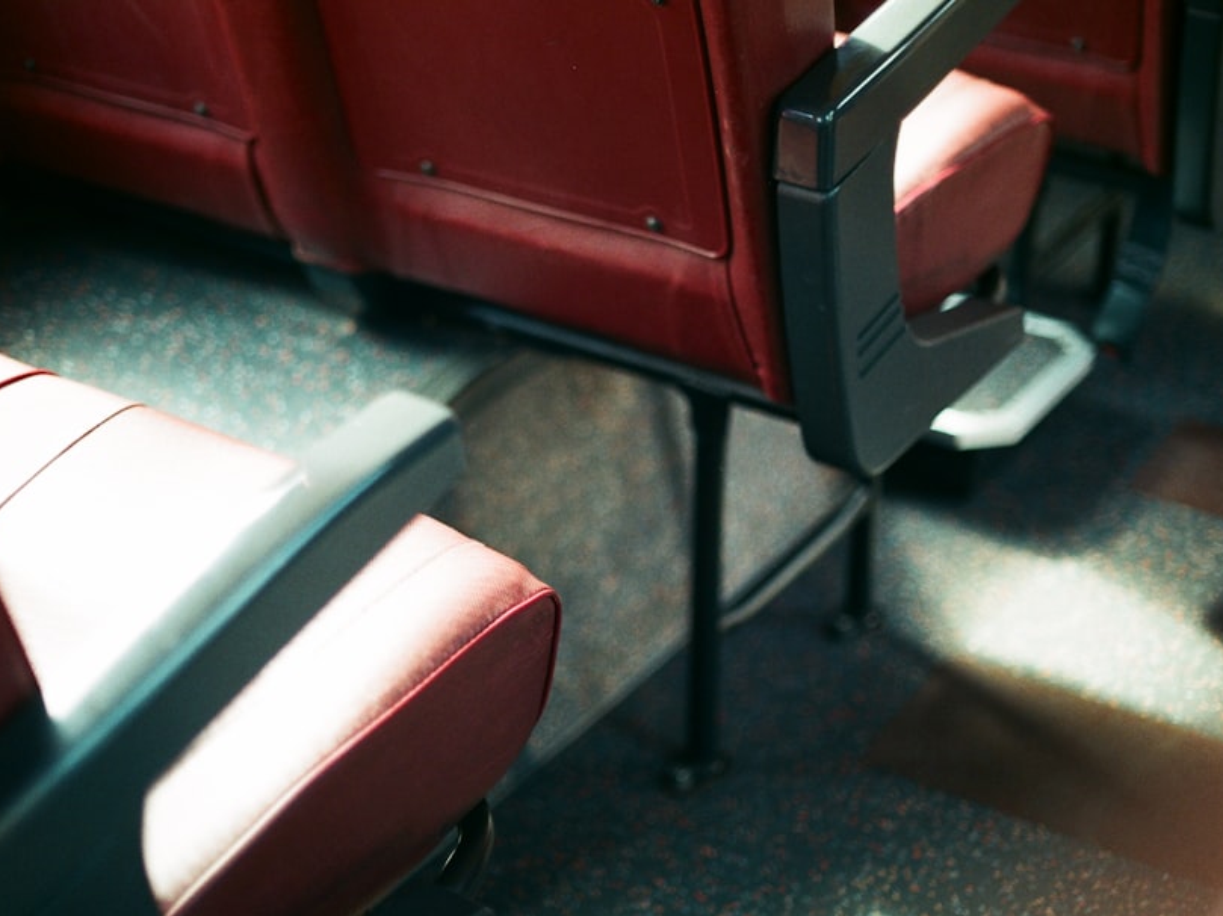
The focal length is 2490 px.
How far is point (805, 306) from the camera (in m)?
1.489
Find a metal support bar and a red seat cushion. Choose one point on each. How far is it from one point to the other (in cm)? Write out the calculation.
Metal support bar: at (703, 599), depth: about 181.6 cm
Red seat cushion: at (962, 185), depth: about 162.7 cm
Difference in the image plane: about 31.9 cm
Depth difference = 181.6 - 162.7 = 18.9 cm
Straight-line distance = sqrt(difference in the image plane^2 + depth difference^2) = sqrt(31.9^2 + 18.9^2) = 37.1 cm
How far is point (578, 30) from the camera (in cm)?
145.4
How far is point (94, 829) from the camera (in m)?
1.169
